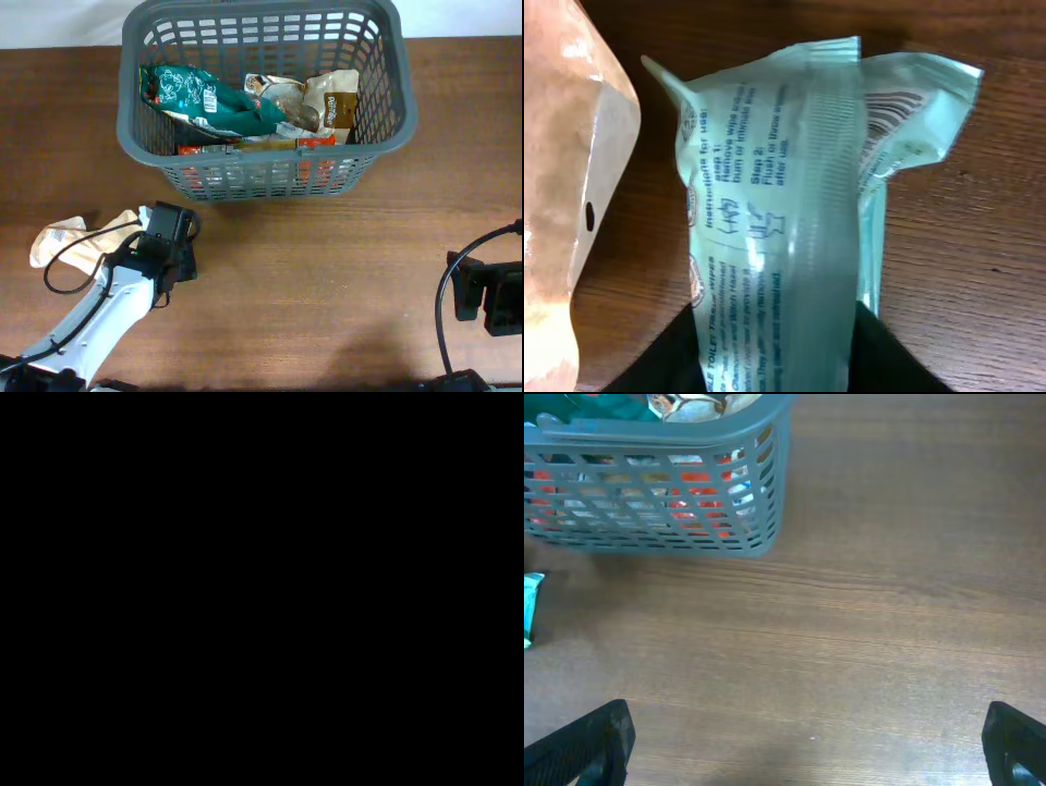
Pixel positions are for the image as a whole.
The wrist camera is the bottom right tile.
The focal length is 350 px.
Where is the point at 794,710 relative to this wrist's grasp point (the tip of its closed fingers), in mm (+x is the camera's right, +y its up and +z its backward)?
(6, -114, -342)

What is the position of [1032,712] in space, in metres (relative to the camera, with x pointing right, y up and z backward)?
(0.302, -0.149, -0.407)

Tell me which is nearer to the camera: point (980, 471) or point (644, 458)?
point (644, 458)

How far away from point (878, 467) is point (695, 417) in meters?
0.287

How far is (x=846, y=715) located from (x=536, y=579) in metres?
0.463

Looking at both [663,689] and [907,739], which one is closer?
[907,739]

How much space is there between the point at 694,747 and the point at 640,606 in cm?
20.3

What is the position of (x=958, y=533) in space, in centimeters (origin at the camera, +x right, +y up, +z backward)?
(25.5, 8.2, -49.9)

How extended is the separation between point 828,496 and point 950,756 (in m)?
0.389

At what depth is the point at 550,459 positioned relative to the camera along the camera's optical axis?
296 millimetres

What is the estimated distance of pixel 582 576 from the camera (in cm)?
53.2

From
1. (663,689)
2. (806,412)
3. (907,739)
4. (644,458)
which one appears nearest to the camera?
(644,458)

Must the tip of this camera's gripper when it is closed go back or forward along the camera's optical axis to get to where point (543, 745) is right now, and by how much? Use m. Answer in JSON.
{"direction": "back", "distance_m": 0.024}

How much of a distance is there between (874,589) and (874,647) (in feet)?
0.264

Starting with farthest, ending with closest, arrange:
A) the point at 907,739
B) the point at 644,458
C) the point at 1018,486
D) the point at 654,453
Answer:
the point at 1018,486, the point at 907,739, the point at 644,458, the point at 654,453

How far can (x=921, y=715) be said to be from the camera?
42.0cm

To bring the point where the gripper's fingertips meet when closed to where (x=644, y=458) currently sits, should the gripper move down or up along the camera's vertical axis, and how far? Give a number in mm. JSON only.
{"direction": "up", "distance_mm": 139}

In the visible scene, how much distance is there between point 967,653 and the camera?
439 mm

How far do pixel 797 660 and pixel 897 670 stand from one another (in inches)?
5.06

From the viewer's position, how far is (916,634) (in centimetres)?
45.4

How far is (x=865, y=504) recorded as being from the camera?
1.742 ft

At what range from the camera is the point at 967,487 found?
0.526 metres

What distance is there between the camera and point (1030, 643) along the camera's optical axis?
0.435 metres

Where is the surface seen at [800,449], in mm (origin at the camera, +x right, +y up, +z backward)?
(27, 232, -580)

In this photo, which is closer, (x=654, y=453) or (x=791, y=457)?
(x=654, y=453)

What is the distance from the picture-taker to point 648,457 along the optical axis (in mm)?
289

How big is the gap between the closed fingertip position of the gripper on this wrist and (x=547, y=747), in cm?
5.7
